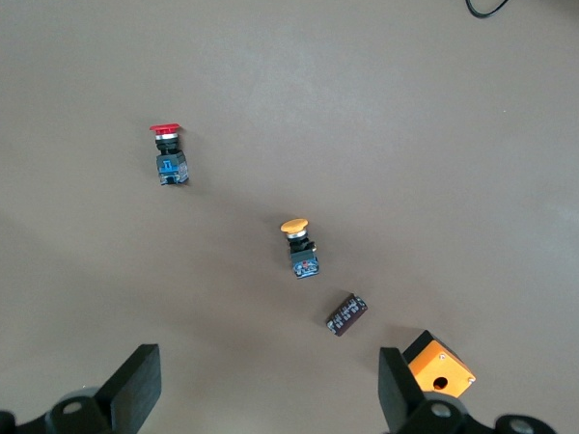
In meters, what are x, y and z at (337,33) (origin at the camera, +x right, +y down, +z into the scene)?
(0.063, -0.243, 0.492)

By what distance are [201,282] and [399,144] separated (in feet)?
1.155

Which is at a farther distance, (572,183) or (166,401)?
(166,401)

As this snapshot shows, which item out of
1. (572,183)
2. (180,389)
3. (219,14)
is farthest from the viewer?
(180,389)

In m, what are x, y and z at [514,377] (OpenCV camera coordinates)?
(0.369, 0.263, 0.595)

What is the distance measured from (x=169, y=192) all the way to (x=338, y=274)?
27.4cm

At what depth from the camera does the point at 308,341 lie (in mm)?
583

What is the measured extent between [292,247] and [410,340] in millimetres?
247

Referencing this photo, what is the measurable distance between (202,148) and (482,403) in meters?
0.607

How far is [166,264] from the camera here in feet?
1.829

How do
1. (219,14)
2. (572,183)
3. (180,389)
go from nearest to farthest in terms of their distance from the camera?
(219,14) < (572,183) < (180,389)

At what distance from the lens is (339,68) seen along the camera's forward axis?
0.502 metres

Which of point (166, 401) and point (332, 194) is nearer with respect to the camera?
point (332, 194)

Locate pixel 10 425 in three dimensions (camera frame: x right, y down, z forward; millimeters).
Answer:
(-77, 58, 103)

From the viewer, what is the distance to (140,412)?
133 mm

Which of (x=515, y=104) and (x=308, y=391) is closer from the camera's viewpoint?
(x=515, y=104)

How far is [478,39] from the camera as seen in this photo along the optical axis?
19.42 inches

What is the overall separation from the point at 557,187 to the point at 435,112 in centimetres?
21.6

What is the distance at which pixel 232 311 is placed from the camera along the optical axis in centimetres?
57.3

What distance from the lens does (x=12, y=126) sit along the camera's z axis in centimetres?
51.8

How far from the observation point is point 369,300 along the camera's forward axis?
56.9cm

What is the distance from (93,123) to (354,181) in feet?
1.219

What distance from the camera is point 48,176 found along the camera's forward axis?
1.744ft
